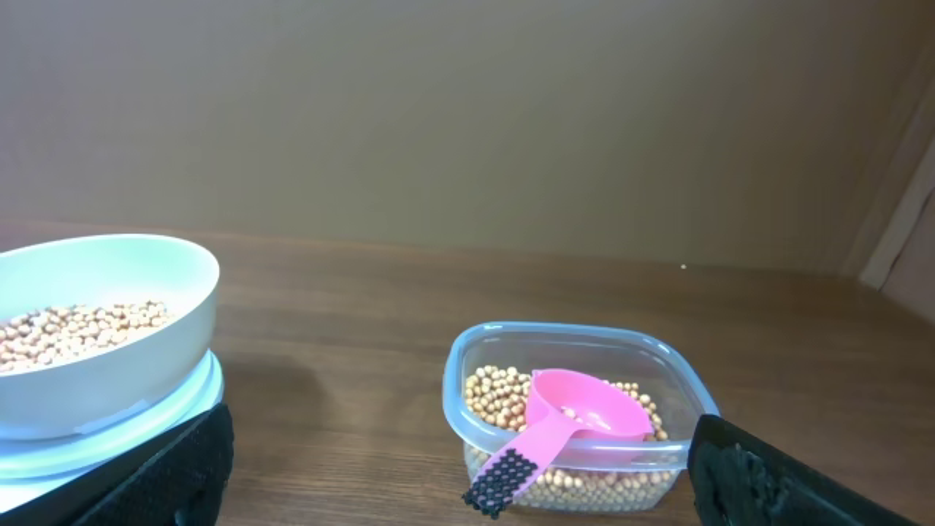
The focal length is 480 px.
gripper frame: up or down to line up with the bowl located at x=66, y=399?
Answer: down
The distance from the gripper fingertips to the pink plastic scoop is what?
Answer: 24.1 centimetres
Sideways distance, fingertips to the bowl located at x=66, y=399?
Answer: 20.2 centimetres to the left
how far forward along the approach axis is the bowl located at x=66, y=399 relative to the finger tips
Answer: 11.4 centimetres
